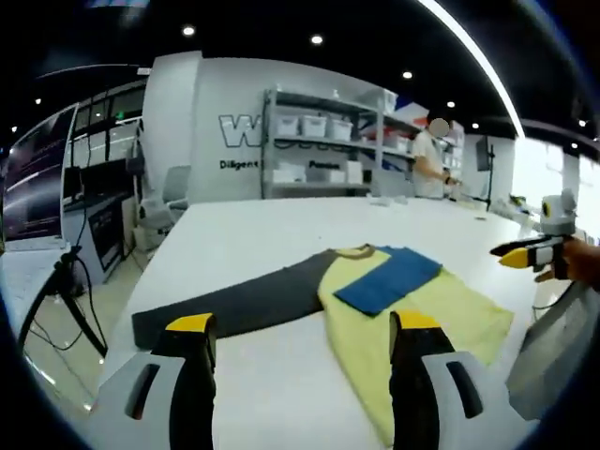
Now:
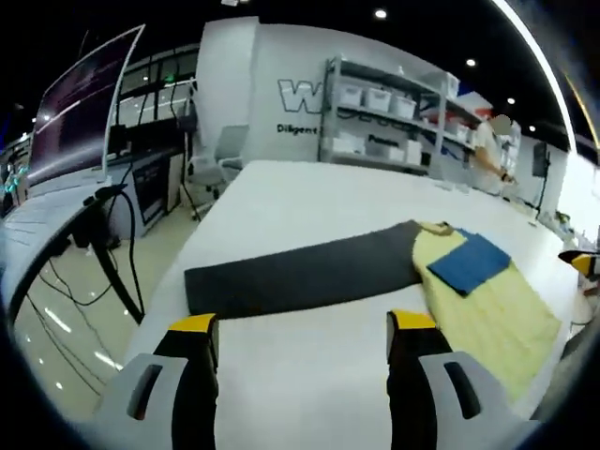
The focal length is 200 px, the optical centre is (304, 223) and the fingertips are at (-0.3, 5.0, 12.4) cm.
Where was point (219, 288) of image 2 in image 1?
[158, 328]
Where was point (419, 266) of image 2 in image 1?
[323, 295]
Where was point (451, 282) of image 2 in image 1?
[358, 305]
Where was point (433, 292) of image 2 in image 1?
[332, 319]
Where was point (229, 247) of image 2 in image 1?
[173, 288]
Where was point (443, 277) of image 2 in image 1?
[350, 301]
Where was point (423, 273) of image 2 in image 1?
[325, 301]
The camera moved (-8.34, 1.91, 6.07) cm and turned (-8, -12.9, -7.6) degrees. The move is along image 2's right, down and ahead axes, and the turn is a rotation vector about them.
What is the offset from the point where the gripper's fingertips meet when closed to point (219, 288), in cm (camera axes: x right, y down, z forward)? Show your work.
Match in image 1: (158, 328)
Lens distortion: too large to triangulate
Depth ≈ 21.4 cm
Right of the camera ≈ -10.1 cm
Down from the camera ≈ 7.7 cm
Offset = (right, down, depth) − fingertips = (-10.1, 7.7, 21.4) − (-0.3, 5.0, 12.4) = (-9.8, 2.7, 9.0) cm
Between the fingers? no
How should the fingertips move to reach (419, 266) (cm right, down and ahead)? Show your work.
Match in image 1: (323, 295)
Lens distortion: too large to triangulate
Depth ≈ 26.5 cm
Right of the camera ≈ 17.7 cm
Down from the camera ≈ 6.6 cm
Offset = (right, down, depth) − fingertips = (17.7, 6.6, 26.5) − (-0.3, 5.0, 12.4) = (18.0, 1.6, 14.1) cm
Between the fingers? no
